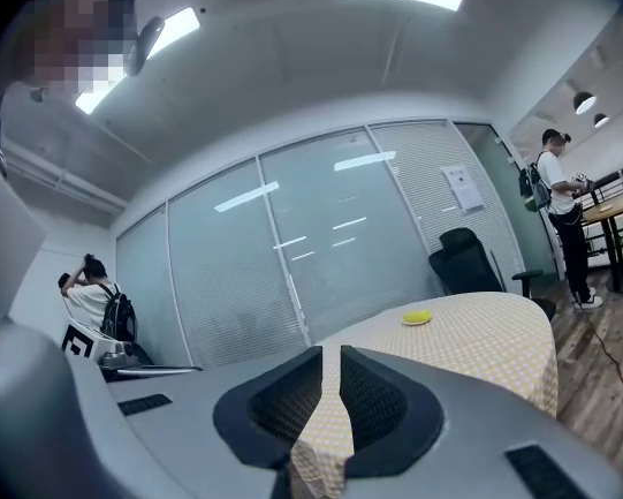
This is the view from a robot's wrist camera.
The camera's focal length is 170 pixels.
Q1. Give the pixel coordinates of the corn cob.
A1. (416, 318)

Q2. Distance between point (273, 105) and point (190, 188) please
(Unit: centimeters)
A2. 128

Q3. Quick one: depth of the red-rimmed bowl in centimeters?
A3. No red-rimmed bowl visible

